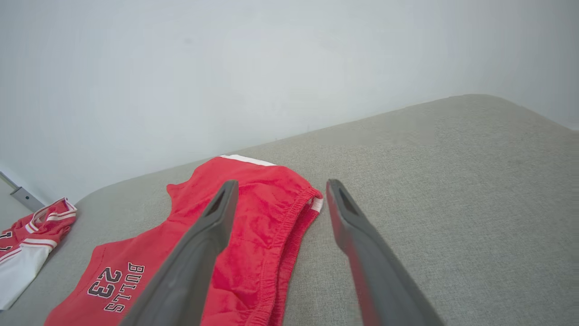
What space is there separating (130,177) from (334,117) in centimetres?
71.3

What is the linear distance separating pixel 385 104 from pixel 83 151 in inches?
37.23

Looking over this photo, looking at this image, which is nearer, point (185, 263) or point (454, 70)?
point (185, 263)

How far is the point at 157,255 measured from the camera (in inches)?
11.55

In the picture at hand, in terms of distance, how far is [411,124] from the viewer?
387mm

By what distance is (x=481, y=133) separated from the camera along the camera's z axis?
320 mm

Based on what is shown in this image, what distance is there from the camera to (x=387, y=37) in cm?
50.0

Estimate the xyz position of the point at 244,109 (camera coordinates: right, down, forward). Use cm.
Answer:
(-12.1, -14.5, 61.1)

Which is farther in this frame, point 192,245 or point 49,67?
point 49,67

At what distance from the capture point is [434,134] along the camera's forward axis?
0.35 metres

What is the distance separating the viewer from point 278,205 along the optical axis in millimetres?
270

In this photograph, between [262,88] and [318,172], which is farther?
[262,88]

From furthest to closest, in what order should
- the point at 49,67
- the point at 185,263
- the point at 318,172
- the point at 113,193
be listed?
the point at 49,67 → the point at 113,193 → the point at 318,172 → the point at 185,263

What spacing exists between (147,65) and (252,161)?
405mm

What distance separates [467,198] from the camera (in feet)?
0.79

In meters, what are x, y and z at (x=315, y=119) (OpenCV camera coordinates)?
(0.077, -0.119, 0.618)

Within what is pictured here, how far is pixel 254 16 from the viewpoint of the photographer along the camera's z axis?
48.9 cm

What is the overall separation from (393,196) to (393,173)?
43 mm

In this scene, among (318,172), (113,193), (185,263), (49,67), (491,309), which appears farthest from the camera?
(49,67)

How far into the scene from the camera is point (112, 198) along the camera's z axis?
489 millimetres

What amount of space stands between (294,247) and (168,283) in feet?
0.64

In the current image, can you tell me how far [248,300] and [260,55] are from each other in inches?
19.99

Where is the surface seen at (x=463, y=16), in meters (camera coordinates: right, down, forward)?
(0.388, -0.322, 0.468)
